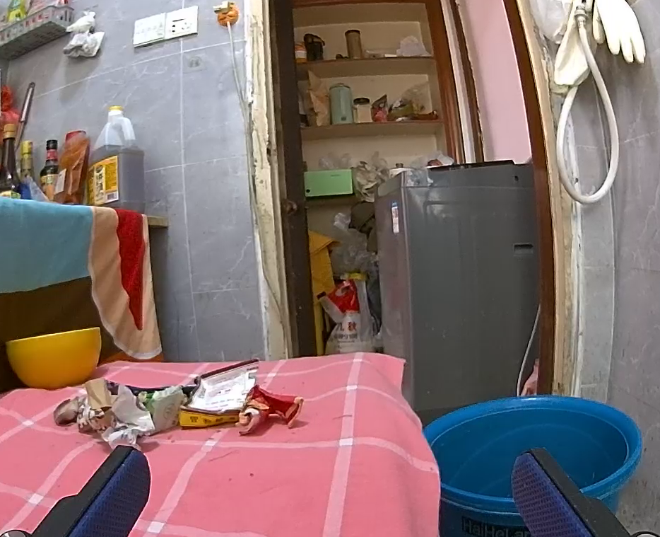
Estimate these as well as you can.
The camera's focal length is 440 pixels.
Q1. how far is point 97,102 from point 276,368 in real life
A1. 33.6 inches

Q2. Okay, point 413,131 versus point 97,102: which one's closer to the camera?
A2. point 97,102

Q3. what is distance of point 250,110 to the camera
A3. 36.5 inches

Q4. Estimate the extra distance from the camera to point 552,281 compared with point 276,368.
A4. 18.2 inches

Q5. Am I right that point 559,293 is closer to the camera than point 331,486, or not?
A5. no

